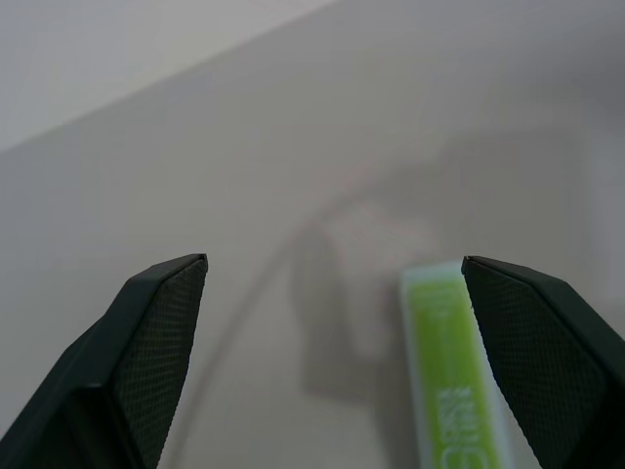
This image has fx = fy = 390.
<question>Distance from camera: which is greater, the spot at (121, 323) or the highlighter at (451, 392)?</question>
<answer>highlighter at (451, 392)</answer>
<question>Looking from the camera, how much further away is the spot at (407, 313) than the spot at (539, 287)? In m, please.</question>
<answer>0.065</answer>
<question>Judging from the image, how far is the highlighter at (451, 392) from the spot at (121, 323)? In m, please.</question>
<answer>0.102</answer>
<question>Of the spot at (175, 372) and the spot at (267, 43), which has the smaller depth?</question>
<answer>spot at (175, 372)</answer>
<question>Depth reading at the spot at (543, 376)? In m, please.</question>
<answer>0.070</answer>
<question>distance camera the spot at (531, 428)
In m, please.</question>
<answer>0.072</answer>
